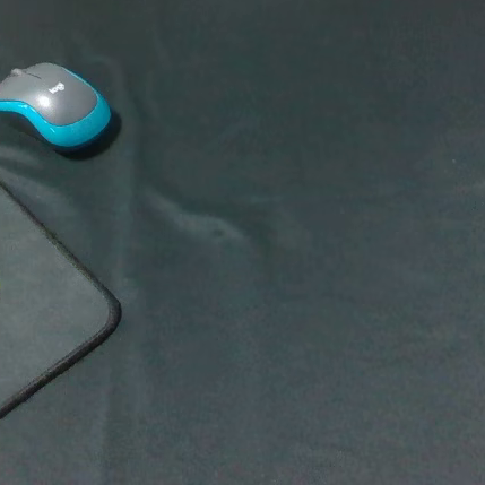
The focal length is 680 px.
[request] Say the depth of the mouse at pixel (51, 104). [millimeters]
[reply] 464
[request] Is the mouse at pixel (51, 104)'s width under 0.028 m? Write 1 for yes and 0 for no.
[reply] 0
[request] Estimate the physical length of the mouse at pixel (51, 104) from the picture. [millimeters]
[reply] 81
